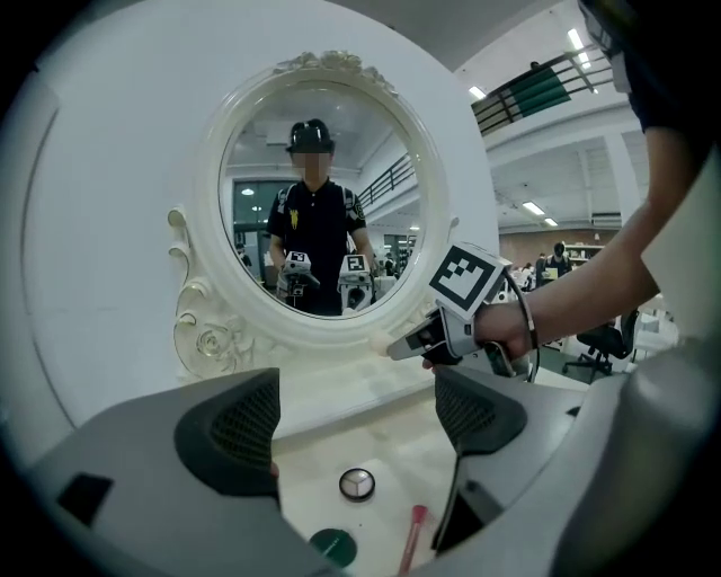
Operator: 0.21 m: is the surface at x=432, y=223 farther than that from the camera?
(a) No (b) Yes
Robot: b
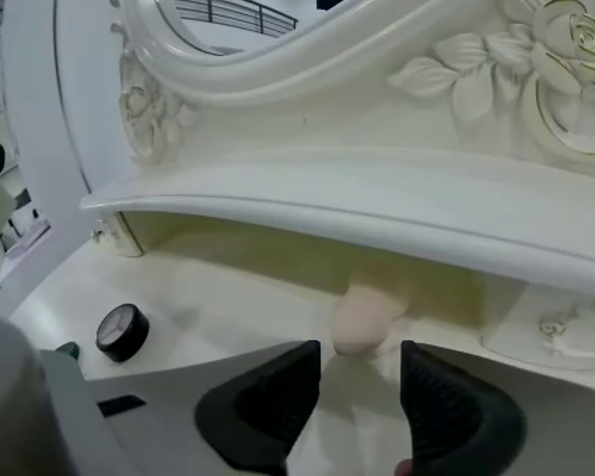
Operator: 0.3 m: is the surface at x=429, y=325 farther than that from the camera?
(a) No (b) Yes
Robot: a
